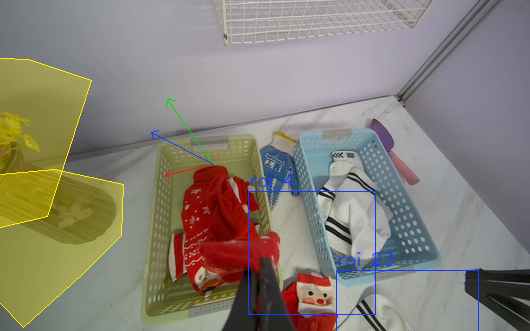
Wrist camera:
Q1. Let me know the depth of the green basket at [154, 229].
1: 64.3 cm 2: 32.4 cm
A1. 2

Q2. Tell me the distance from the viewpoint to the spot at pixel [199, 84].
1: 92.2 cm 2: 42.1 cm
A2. 2

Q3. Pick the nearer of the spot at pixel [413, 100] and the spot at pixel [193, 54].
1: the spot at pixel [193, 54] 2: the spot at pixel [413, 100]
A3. 1

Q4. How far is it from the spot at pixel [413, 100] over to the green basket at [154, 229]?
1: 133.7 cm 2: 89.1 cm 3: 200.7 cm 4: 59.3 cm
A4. 2

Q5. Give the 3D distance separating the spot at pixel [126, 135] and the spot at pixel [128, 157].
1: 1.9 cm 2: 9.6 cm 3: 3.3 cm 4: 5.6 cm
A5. 4

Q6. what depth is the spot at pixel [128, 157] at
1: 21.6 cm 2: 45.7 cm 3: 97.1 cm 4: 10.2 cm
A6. 2

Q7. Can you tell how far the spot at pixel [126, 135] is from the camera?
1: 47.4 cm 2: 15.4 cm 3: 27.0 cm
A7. 1

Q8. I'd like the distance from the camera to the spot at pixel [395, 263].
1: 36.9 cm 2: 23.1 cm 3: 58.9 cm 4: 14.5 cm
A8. 1

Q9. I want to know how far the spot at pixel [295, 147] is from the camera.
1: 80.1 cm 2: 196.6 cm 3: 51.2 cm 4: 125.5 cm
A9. 3

